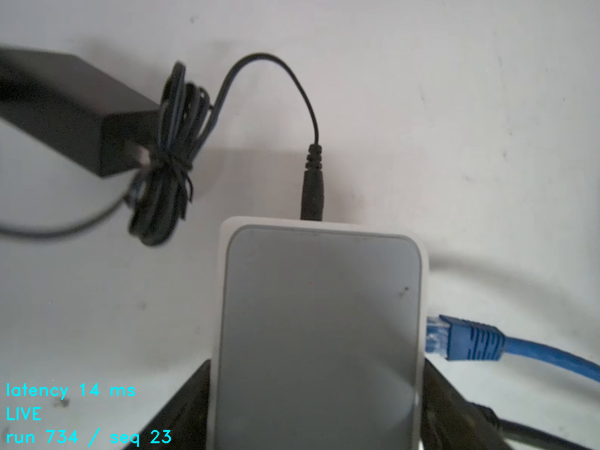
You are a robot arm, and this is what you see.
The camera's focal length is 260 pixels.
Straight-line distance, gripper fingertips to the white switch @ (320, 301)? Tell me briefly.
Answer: Close to 3.2 centimetres.
